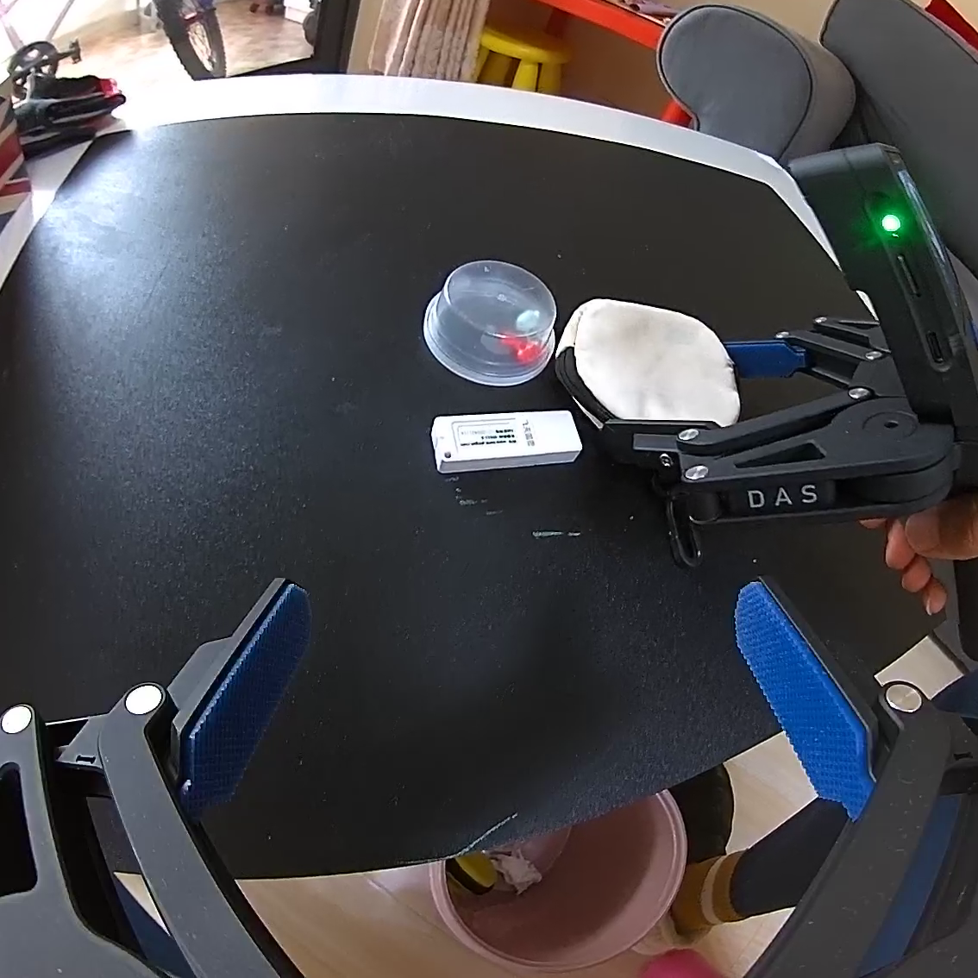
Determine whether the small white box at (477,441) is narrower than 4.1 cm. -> yes
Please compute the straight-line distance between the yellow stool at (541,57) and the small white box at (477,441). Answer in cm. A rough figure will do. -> around 134 cm
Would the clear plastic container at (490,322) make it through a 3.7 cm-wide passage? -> no
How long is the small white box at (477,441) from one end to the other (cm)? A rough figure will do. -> around 6 cm
